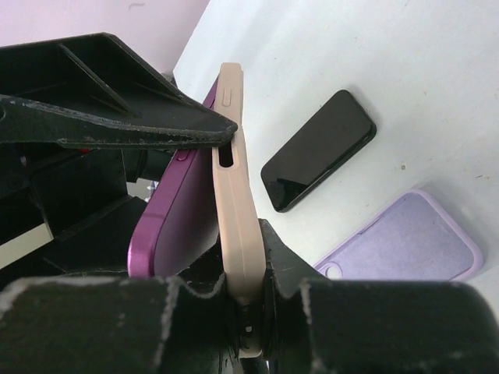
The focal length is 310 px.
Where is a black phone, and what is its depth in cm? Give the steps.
Location: (340, 128)
Edges: (270, 199), (362, 107)
Size in the image = √((362 - 270)² + (199 - 107)²) = 130 px
Actual size ≈ 14.5 cm
Depth = focal length · actual size / size in the image = 310 · 14.5 / 130 = 34.6 cm
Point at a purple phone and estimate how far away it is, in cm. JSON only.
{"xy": [177, 226], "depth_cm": 9.8}
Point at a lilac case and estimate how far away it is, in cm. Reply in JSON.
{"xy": [413, 241], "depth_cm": 24.6}
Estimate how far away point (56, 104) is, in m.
0.117
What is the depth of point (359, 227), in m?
0.287
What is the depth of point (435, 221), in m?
0.237
